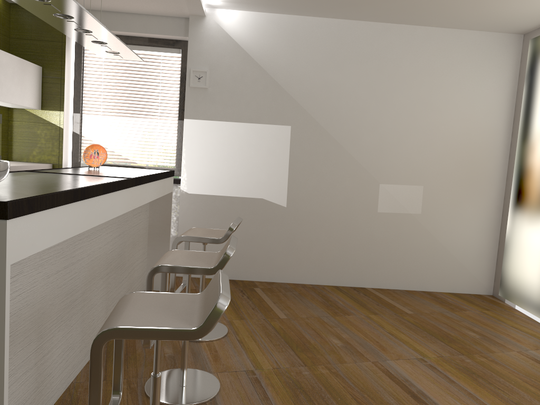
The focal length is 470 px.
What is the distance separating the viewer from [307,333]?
11.8ft

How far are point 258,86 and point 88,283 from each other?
109 inches

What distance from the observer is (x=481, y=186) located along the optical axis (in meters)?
4.95

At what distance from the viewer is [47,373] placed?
7.40ft

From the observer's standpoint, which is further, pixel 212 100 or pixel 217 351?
pixel 212 100

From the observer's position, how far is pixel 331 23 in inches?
186

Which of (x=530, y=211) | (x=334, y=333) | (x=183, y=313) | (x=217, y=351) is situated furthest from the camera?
(x=530, y=211)

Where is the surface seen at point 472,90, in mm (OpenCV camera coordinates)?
(2096, -1156, 4847)

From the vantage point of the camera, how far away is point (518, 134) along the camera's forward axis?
4791 mm

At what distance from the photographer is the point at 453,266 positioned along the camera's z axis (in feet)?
16.5

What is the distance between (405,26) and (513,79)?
1262mm

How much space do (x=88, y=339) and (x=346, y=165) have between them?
304cm

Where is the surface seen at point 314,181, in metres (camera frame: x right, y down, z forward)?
(0.46, -0.22, 4.88)

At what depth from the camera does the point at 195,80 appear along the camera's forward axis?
4720mm

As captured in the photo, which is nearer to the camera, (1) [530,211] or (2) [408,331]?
(2) [408,331]

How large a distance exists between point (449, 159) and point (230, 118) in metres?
2.33

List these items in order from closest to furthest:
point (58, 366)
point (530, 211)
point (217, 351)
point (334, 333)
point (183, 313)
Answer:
point (183, 313), point (58, 366), point (217, 351), point (334, 333), point (530, 211)

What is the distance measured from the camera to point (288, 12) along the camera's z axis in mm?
4629

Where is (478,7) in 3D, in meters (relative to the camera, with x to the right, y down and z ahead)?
(1.83, -1.71, 4.10)

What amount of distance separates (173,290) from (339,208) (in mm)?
2244

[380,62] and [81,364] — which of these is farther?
[380,62]

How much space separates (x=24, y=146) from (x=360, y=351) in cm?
389

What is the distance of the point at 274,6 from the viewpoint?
14.7 feet
